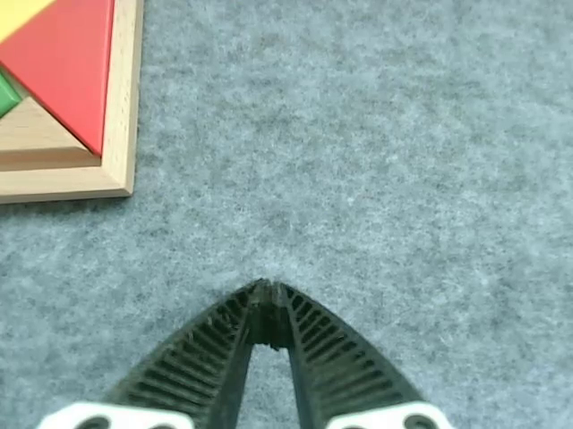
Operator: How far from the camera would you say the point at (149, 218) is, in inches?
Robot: roughly 6.1 inches
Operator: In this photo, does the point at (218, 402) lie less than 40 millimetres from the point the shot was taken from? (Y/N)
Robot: N
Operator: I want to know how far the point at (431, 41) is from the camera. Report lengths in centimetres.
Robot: roughly 18.0 centimetres
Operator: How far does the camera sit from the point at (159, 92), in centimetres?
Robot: roughly 17.2 centimetres
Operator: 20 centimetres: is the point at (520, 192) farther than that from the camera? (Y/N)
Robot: N
